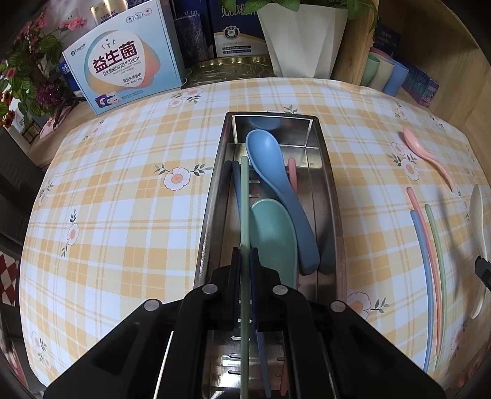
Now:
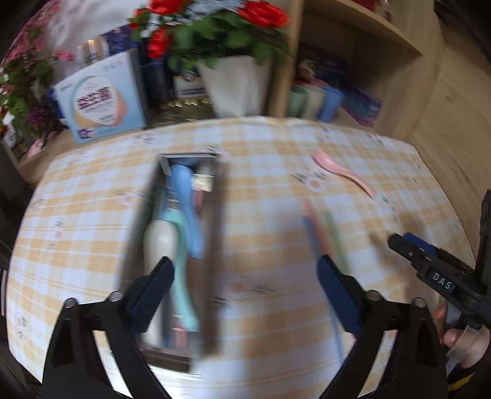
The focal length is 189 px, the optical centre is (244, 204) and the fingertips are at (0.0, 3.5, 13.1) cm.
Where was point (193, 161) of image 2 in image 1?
[278, 124]
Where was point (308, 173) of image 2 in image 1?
[402, 155]
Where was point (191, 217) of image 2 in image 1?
[292, 205]
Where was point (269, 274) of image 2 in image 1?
[387, 286]
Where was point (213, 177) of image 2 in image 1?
[316, 149]
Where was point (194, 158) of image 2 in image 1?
[283, 119]
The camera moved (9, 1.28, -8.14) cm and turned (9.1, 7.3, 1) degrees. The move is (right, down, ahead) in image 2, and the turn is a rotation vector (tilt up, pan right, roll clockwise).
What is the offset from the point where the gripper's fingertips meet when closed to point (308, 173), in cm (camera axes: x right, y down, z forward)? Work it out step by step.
Match in image 1: (402, 155)
Lens distortion: too large to triangulate
Depth ≈ 31.8 cm
Right of the camera ≈ 11.4 cm
Down from the camera ≈ -5.3 cm
Offset = (right, down, depth) - fingertips = (11.4, -5.3, 31.8) - (0.0, 3.5, 13.1) = (11.4, -8.8, 18.7) cm
Between the fingers? no
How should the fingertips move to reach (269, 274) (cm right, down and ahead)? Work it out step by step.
Match in image 1: (387, 286)
Lens distortion: too large to triangulate
Depth ≈ 21.0 cm
Right of the camera ≈ 2.9 cm
Down from the camera ≈ 8.3 cm
Offset = (right, down, depth) - fingertips = (2.9, 8.3, 21.0) - (0.0, 3.5, 13.1) = (2.9, 4.8, 7.9) cm
Between the fingers? no
